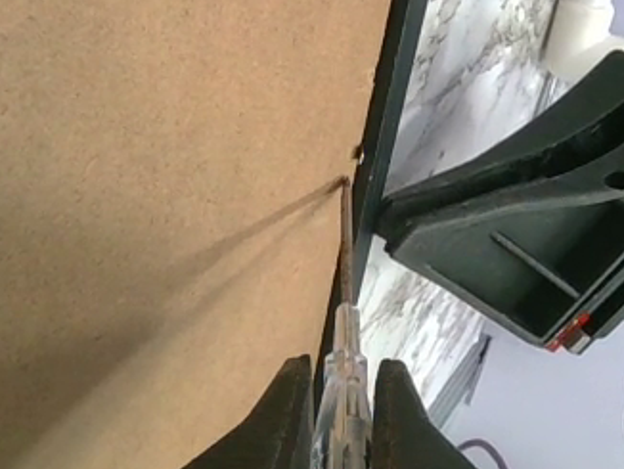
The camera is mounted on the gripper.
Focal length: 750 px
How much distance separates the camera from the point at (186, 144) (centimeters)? Its depth is about 14.4 cm.
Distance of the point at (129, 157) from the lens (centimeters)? 13.1 cm.
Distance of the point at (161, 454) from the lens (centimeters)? It's about 18.3 cm away.
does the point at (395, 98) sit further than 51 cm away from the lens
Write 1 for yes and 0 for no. 0
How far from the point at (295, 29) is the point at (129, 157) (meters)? approx 0.053 m
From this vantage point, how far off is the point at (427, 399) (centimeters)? The point at (427, 399) sits about 60.0 cm away.
